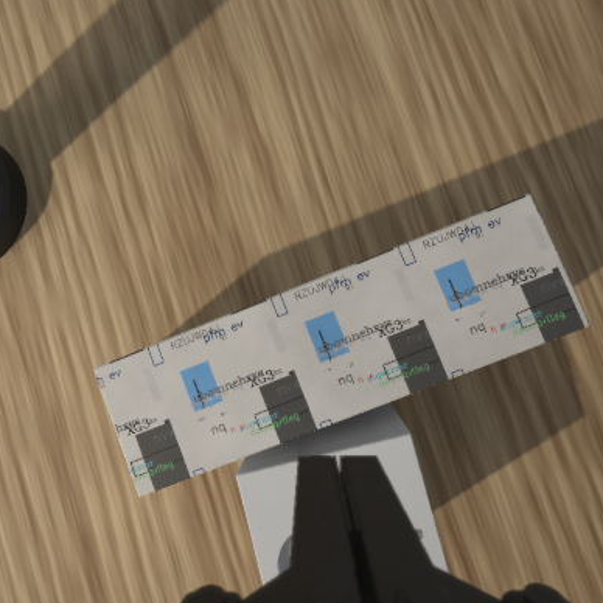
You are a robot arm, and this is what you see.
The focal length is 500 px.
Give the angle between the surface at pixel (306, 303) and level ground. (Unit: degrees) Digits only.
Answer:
0
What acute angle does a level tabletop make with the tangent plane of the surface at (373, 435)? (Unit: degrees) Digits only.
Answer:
89
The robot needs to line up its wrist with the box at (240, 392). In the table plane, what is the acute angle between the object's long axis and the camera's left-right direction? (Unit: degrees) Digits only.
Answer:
22
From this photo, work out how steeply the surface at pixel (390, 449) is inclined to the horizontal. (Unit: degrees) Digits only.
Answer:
0
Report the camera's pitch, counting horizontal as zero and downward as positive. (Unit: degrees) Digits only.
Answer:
87
